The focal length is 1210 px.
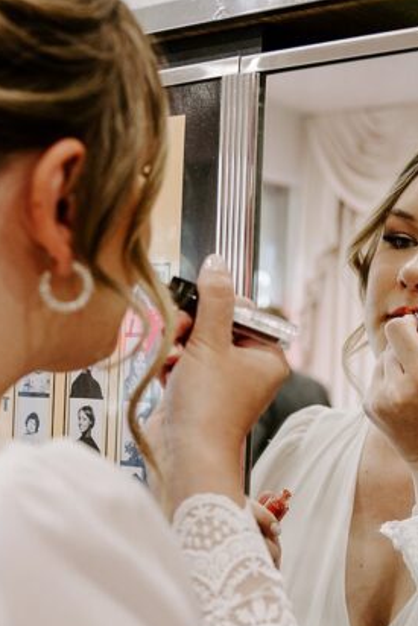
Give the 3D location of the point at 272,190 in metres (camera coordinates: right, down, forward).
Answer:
(0.08, -0.15, 1.46)

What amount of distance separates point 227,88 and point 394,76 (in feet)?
0.79

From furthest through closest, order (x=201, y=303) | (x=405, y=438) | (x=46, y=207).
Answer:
(x=405, y=438), (x=201, y=303), (x=46, y=207)

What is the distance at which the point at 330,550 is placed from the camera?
142 cm

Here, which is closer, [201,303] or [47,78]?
[47,78]

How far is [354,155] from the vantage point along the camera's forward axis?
1379 mm

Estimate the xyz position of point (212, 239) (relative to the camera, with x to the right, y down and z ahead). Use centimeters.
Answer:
(0, -9, 151)

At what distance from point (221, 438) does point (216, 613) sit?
17 centimetres

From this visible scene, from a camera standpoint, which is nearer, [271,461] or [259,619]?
[259,619]

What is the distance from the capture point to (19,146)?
0.78m

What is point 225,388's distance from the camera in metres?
1.05

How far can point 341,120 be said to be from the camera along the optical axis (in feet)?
4.60

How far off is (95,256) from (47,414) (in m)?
0.86

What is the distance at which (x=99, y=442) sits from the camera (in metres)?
1.60

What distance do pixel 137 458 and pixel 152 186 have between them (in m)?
0.75

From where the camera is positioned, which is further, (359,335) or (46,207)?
(359,335)

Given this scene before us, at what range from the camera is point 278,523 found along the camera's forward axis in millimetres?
1450

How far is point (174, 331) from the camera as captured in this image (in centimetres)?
107

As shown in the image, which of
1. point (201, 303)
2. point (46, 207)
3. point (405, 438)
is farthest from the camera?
point (405, 438)

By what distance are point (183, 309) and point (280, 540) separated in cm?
46

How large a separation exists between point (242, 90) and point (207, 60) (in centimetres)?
8

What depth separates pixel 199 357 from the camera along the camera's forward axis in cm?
108

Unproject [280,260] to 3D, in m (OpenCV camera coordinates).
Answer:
(0.09, -0.06, 1.44)
